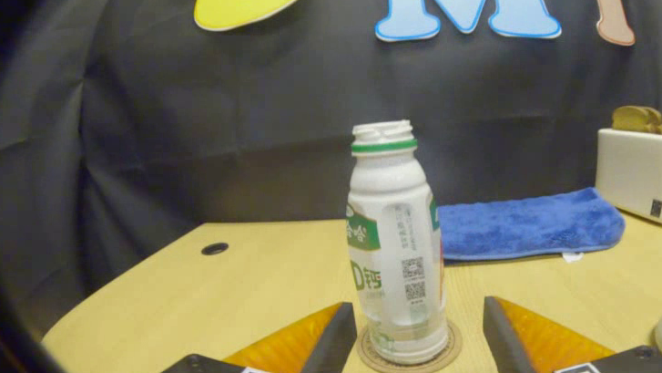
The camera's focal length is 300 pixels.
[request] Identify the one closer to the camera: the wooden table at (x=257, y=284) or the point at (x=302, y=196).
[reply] wooden table at (x=257, y=284)
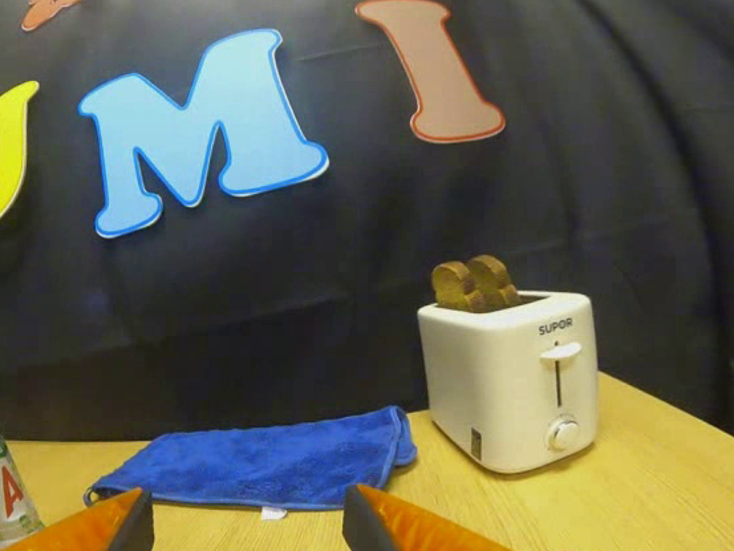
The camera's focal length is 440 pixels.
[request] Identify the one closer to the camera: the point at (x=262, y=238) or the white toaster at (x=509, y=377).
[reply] white toaster at (x=509, y=377)
